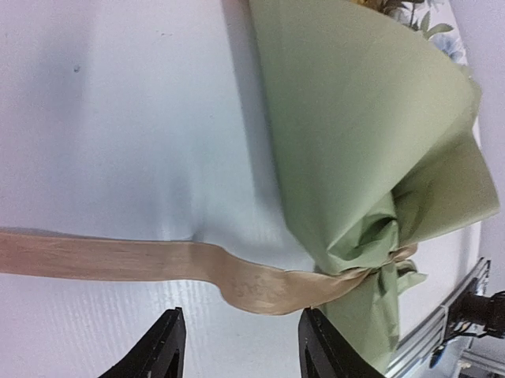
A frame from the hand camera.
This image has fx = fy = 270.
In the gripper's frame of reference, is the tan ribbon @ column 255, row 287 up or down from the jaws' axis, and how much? For the arm to point straight at the tan ribbon @ column 255, row 287, its up/down shift in the end effector's frame is 2.5 centimeters down.
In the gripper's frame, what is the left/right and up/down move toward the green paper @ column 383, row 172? Move the gripper 7.0 centimeters right and 3.8 centimeters up.
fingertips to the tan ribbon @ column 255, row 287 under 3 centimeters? No
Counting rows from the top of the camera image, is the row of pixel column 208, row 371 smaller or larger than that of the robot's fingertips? The row number is larger for pixel column 208, row 371.
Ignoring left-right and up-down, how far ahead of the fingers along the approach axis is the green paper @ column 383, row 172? Roughly 5.5 centimeters.
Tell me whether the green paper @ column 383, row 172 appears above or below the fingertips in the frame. In the frame, the green paper @ column 383, row 172 is above the fingertips.
